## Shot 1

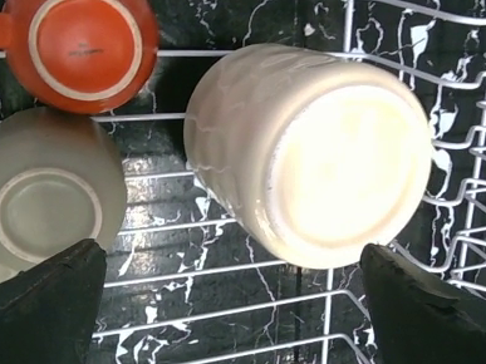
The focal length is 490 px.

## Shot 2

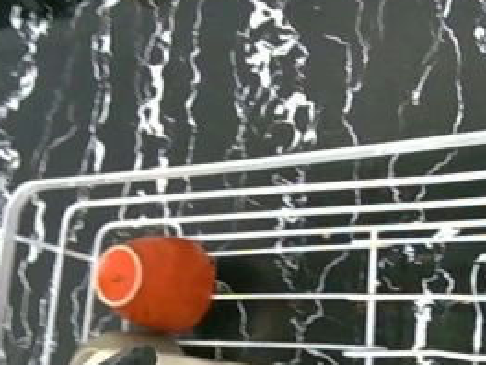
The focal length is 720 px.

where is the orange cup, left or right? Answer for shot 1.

left

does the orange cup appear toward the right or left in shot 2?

left

